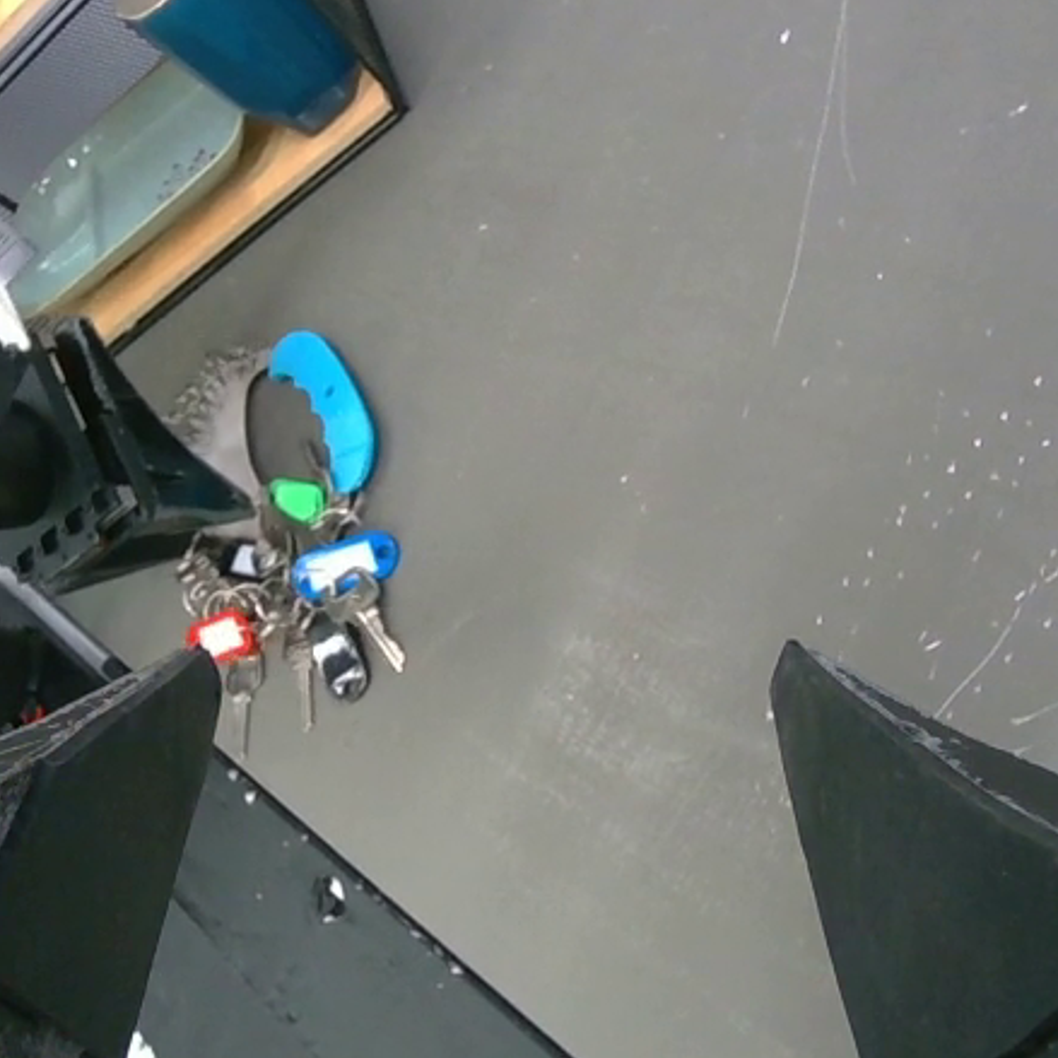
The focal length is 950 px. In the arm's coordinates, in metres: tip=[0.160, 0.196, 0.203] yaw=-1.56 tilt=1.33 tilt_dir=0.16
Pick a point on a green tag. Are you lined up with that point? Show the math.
Green tag: at (302, 500)
Spot straight below the gripper: (811, 813)
Error right in the picture ≈ -0.222 m
Error up in the picture ≈ 0.159 m
Picture right, in the arm's axes = (cos(yaw), sin(yaw)) = (cos(-1.56), sin(-1.56)) = (0.011, -1.000)
Picture up, in the arm's axes = (-sin(yaw), cos(yaw)) = (1.000, 0.011)
Move = error right × picture right + error up × picture up = -0.222 × (0.011, -1.000) + 0.159 × (1.000, 0.011) = (0.157, 0.224) m
Target = tip + move = (0.160, 0.196) + (0.157, 0.224) = (0.317, 0.420) m
Distance to move = √(0.157² + 0.224²) = 0.274 m
Lined up (within 0.02 m)? 0.274 ≥ 0.02, so no
